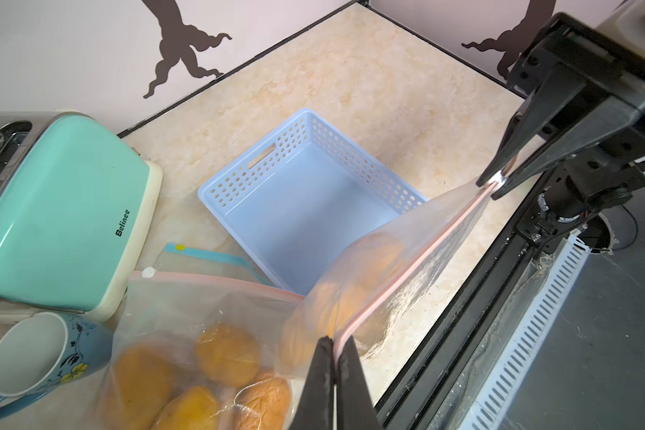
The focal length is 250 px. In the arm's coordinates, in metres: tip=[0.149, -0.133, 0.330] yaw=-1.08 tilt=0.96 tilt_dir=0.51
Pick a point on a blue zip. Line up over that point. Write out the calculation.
Blue zip: pixel (204, 254)
Going straight down, the gripper lands at: (336, 351)
Gap right in the picture ≈ -0.231 m
Gap up in the picture ≈ 0.141 m
Picture right, in the arm's axes = (cos(yaw), sin(yaw)) = (cos(-1.08), sin(-1.08)) = (0.471, -0.882)
Picture up, in the arm's axes = (-sin(yaw), cos(yaw)) = (0.882, 0.471)
Move = gap right × picture right + gap up × picture up = -0.231 × (0.471, -0.882) + 0.141 × (0.882, 0.471) = (0.016, 0.270) m
Goal = tip + move = (0.149, -0.133) + (0.016, 0.270) = (0.165, 0.137) m
Distance to move = √(0.016² + 0.270²) = 0.270 m
Lined up to begin with (within 0.02 m)? 0.270 ≥ 0.02, so no
